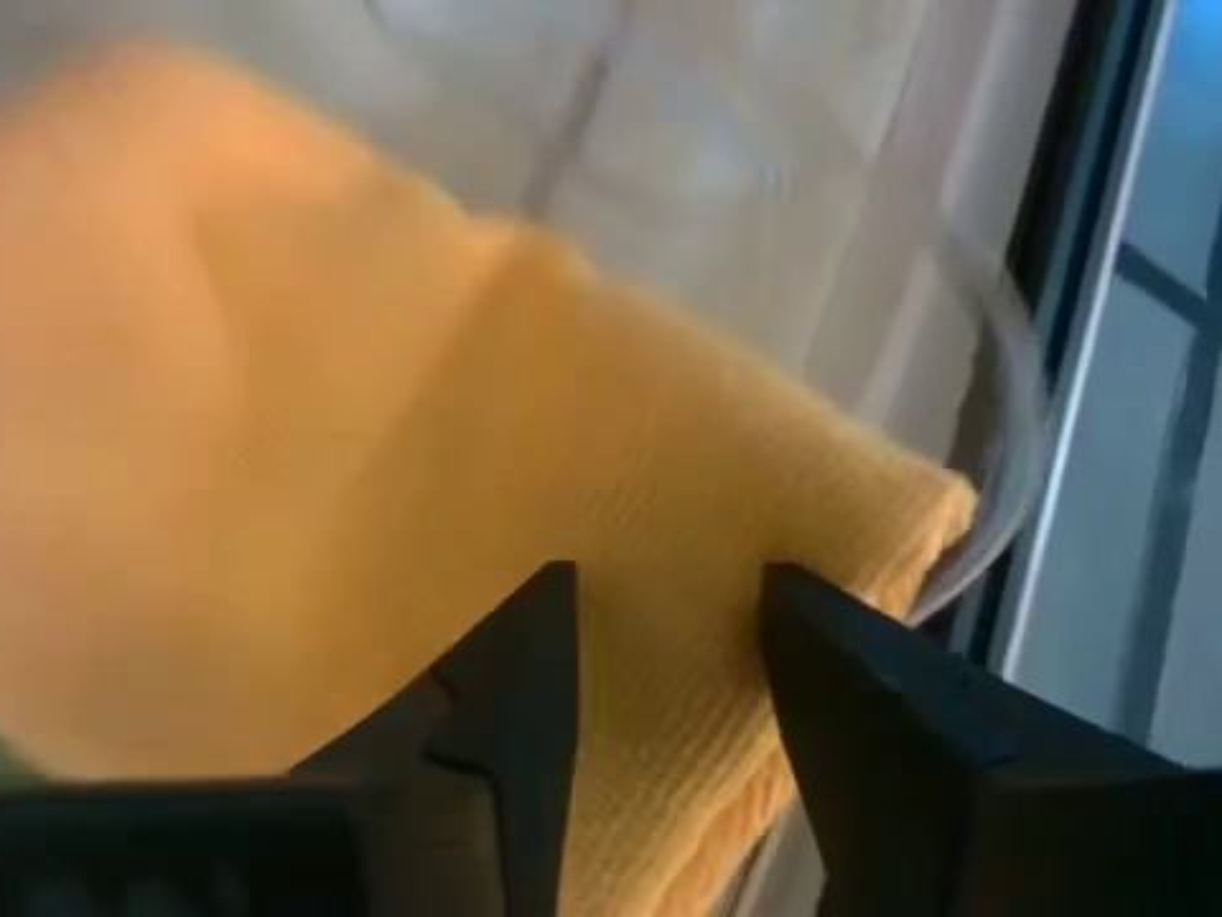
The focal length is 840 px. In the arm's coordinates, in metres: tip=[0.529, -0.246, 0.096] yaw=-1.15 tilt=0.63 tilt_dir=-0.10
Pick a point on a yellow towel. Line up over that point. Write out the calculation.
Yellow towel: pixel (227, 403)
Where the gripper would land: (693, 600)
Gap right in the picture ~ -0.060 m
Gap up in the picture ~ 0.029 m
Picture right, in the arm's axes = (cos(yaw), sin(yaw)) = (cos(-1.15), sin(-1.15)) = (0.408, -0.913)
Picture up, in the arm's axes = (-sin(yaw), cos(yaw)) = (0.913, 0.408)
Move = gap right * picture right + gap up * picture up = -0.060 * (0.408, -0.913) + 0.029 * (0.913, 0.408) = (0.002, 0.067) m
Goal = tip + move = (0.529, -0.246) + (0.002, 0.067) = (0.531, -0.179) m
Distance to move = sqrt(0.002**2 + 0.067**2) = 0.067 m
Lined up before the move (within 0.02 m)? 0.067 >= 0.02, so no
